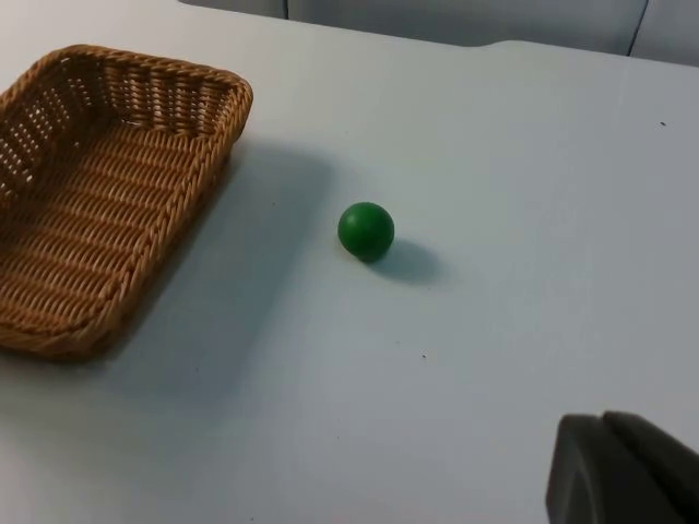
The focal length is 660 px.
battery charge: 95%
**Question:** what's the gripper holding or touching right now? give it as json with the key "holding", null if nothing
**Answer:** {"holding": null}

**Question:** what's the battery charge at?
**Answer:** 95%

**Question:** how far is the ball at (364, 231) from the basket at (205, 152) in real life
I need it in cm. A rough figure will do. Say it as you would aloud.
**Answer:** Fourteen centimetres

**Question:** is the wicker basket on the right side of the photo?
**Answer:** no, it's on the left

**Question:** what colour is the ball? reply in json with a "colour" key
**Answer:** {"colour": "green"}

